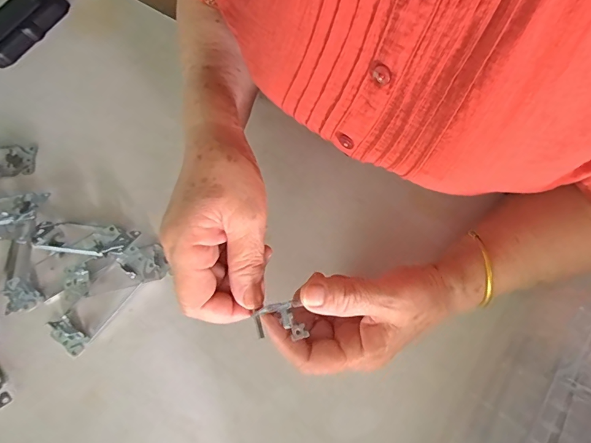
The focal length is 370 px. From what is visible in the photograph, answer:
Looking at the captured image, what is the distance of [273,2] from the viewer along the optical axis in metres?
0.227

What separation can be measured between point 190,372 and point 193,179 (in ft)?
0.650

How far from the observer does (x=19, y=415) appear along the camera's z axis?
0.378 meters

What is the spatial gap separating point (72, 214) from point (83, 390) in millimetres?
169

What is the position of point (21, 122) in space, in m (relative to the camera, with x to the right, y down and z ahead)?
(-0.300, -0.113, 0.454)

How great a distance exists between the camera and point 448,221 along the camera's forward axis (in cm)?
35.4

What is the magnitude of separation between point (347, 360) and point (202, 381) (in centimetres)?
15.8

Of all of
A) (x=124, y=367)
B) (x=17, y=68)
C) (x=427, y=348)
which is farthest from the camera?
(x=17, y=68)

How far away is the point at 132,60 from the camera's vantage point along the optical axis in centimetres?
46.5

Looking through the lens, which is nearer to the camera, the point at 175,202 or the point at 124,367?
the point at 175,202

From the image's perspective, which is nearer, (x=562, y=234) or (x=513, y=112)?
(x=513, y=112)

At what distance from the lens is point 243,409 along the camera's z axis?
35.5cm

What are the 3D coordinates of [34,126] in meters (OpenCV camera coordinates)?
(-0.285, -0.108, 0.450)

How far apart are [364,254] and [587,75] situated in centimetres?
24.7

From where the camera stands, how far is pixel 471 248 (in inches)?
12.25

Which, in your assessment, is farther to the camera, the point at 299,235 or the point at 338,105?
the point at 299,235

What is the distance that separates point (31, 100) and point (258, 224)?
366 millimetres

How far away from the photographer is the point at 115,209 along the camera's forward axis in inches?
16.35

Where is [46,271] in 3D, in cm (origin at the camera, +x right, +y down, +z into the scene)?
(-23.8, 4.6, 40.8)

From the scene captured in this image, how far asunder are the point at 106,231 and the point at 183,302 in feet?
0.601

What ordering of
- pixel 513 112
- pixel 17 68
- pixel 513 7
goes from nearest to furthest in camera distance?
pixel 513 7 < pixel 513 112 < pixel 17 68

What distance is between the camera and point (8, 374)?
1.269ft

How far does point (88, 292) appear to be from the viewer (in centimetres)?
39.0
